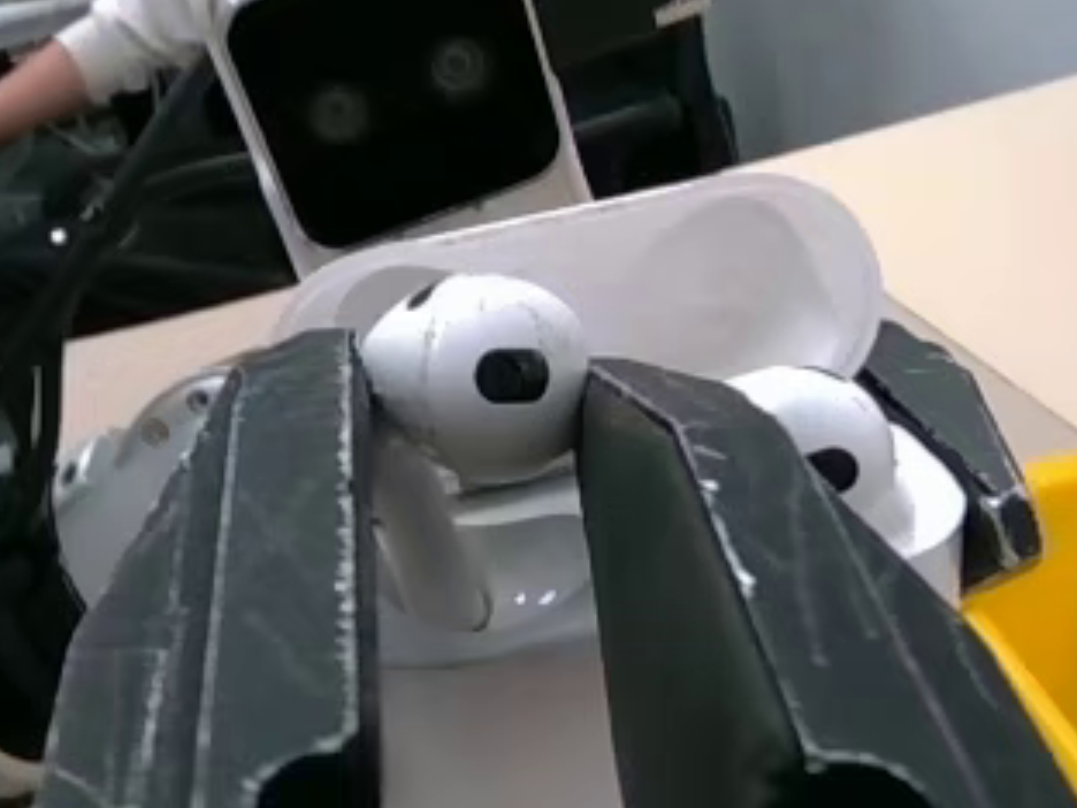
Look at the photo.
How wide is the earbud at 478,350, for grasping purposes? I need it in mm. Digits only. 15
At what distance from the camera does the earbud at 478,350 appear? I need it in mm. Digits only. 98
